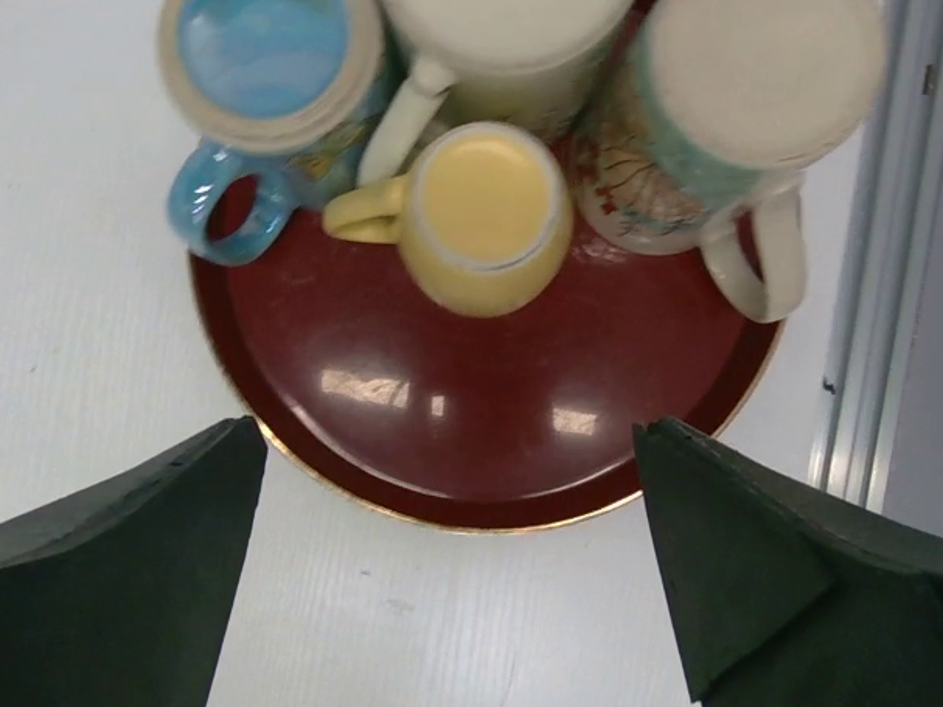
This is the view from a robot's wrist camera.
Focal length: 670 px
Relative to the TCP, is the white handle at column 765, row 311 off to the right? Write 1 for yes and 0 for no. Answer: 1
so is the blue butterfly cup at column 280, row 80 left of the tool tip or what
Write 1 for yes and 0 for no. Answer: 1
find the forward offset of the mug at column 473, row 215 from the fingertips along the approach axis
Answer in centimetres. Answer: 11.6 cm
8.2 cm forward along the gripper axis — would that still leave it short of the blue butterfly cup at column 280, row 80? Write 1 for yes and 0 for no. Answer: 1
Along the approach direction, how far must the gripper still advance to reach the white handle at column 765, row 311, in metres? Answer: 0.130 m
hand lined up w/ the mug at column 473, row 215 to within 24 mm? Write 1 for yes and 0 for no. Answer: 0
